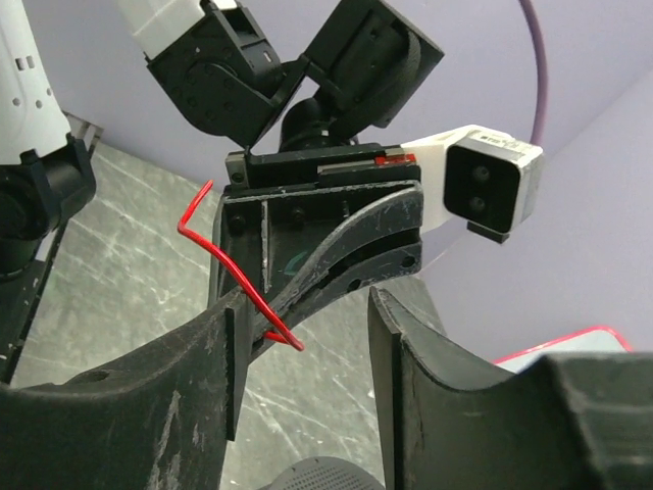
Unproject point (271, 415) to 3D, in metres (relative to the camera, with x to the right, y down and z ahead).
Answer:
(-0.063, 0.196, 0.509)

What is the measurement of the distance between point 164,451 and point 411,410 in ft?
0.139

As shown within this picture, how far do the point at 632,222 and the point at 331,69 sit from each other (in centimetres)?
67.0

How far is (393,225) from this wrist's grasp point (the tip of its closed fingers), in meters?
0.081

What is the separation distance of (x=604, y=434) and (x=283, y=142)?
266 mm

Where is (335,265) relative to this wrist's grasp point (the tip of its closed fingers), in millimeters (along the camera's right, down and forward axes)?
(10, -8, 66)

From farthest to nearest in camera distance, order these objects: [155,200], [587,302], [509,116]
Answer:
[509,116] > [587,302] > [155,200]

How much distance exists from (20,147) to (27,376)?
19.7cm

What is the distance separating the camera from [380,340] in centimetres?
11.9

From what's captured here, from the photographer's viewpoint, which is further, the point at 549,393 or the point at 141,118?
the point at 141,118

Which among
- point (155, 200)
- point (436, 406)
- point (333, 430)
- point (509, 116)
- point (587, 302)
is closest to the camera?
point (436, 406)

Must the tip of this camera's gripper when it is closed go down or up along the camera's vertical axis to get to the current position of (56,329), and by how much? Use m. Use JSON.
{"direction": "down", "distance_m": 0.063}

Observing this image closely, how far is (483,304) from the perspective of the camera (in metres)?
0.872

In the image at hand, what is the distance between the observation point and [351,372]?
646 mm

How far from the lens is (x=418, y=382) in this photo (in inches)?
2.86

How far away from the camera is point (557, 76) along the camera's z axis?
0.739m

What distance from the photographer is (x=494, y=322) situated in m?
0.840

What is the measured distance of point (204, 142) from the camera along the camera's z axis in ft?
2.280

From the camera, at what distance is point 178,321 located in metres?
0.516

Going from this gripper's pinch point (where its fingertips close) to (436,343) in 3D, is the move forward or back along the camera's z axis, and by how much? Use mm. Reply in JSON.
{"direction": "back", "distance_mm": 57}

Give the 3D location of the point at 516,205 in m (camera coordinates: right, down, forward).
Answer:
(0.093, -0.019, 0.215)

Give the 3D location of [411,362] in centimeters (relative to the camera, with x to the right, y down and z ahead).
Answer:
(1.6, 2.2, 8.1)

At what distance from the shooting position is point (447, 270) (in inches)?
38.32

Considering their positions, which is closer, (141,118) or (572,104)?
(141,118)

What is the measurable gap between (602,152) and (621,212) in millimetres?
129

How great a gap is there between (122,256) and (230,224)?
0.371 metres

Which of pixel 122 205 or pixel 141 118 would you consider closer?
pixel 122 205
